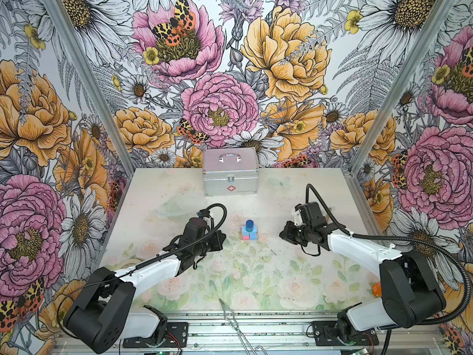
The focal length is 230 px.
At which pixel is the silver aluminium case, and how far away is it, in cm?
(225, 173), 103.2 cm
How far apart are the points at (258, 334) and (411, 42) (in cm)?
114.0
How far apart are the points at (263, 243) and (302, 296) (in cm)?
23.8
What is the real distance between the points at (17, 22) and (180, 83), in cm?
47.4
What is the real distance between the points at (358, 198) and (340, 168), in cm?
20.0
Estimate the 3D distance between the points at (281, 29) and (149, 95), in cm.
55.6
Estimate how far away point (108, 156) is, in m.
1.04
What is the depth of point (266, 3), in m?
0.74
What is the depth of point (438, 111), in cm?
76.7
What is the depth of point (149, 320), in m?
0.61
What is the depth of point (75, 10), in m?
0.74
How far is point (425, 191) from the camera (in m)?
0.82
